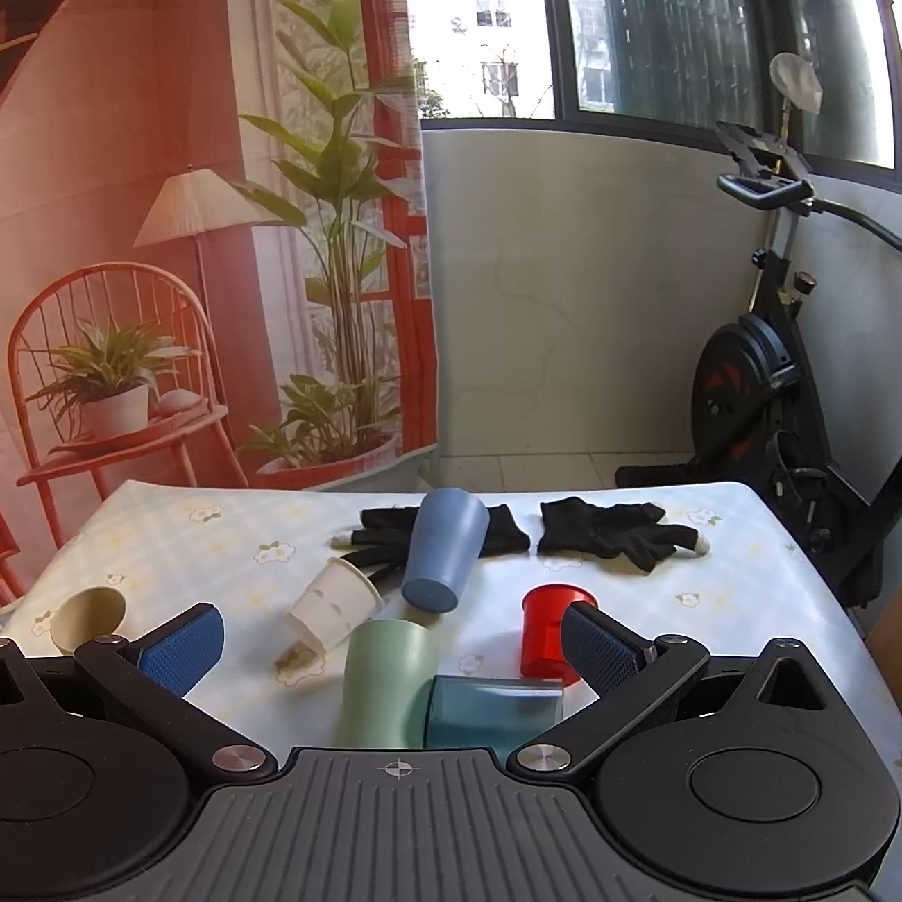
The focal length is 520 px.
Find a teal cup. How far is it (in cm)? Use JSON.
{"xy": [490, 708], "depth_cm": 31.6}
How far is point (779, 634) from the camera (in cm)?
38.6
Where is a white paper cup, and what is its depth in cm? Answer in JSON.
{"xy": [335, 611], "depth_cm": 42.0}
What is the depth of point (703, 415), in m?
1.249
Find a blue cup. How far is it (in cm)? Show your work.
Location: (445, 549)
Opposite edges: (423, 610), (463, 490)
Apparent size = √((463 − 423)² + (610 − 490)²) = 126 px
Actual size ≈ 12.1 cm
Depth = focal length × actual size / apparent size = 520 × 12.1 / 126 = 49.9 cm
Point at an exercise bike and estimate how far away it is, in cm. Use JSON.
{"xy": [785, 389], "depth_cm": 88.1}
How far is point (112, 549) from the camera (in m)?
0.575
